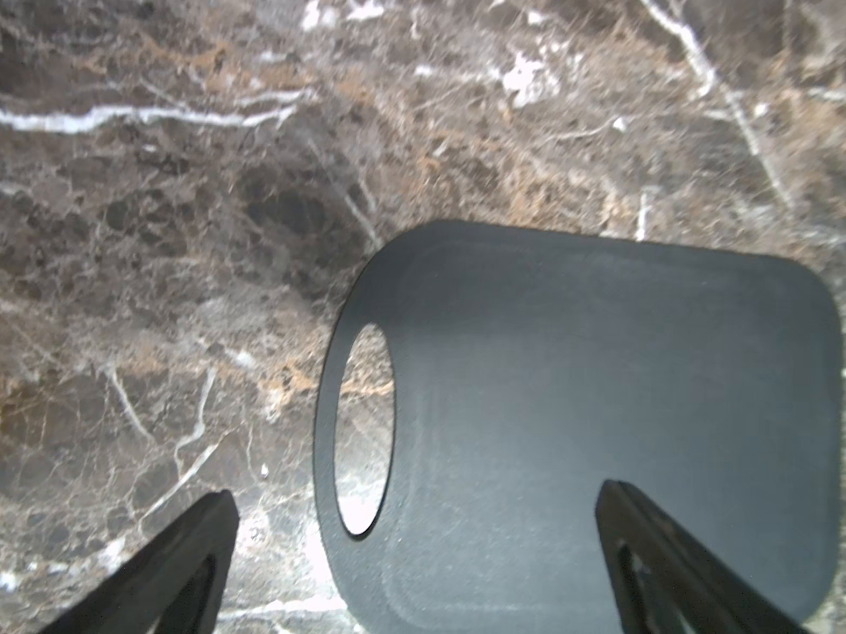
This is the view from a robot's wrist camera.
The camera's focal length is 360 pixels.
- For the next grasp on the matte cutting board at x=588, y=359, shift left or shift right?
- Right, that's it.
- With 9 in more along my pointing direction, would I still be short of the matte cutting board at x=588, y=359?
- No.
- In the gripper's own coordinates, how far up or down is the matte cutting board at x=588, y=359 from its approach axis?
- You'd move 1.3 in down.
